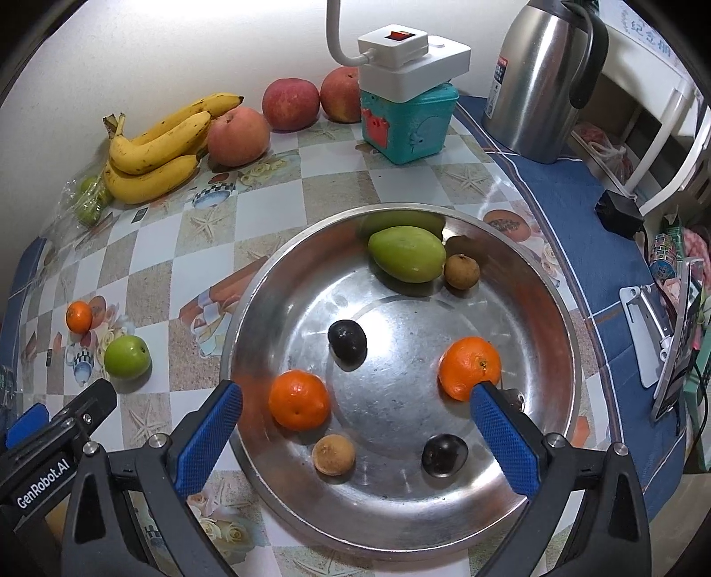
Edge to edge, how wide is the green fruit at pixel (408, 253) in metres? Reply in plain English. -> Roughly 0.052 meters.
